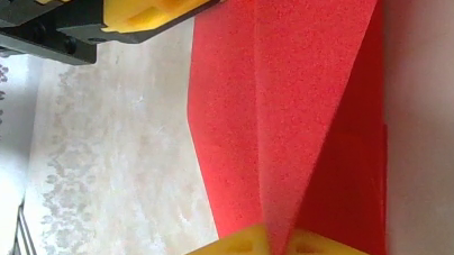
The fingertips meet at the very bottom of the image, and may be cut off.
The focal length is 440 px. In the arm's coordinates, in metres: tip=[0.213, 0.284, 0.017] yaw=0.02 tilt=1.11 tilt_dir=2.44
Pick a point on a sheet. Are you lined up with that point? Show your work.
Sheet: at (306, 54)
Going straight down, the gripper lands at: (323, 241)
Gap right in the picture ≈ 0.003 m
Gap up in the picture ≈ 0.043 m
Picture right, in the arm's axes = (cos(yaw), sin(yaw)) = (cos(0.02), sin(0.02)) = (1.000, 0.020)
Picture up, in the arm's axes = (-sin(yaw), cos(yaw)) = (-0.020, 1.000)
Move = gap right × picture right + gap up × picture up = 0.003 × (1.000, 0.020) + 0.043 × (-0.020, 1.000) = (0.002, 0.043) m
Goal = tip + move = (0.213, 0.284) + (0.002, 0.043) = (0.215, 0.327) m
Length of the move = √(0.002² + 0.043²) = 0.043 m
Lined up (within 0.02 m)? 0.043 ≥ 0.02, so no
